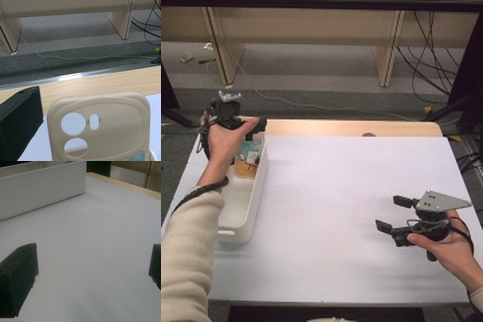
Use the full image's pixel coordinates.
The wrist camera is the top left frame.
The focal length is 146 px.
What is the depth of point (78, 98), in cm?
11.1
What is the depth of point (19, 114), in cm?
6.8
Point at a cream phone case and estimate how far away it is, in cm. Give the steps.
Pixel: (100, 131)
Edge pixels: (47, 126), (150, 126)
Size in pixels = 150 - 47 = 103 px
Real size ≈ 8.3 cm
Depth = focal length × real size / size in pixels = 146 × 8.3 / 103 = 11.8 cm
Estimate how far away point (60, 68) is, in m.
1.308
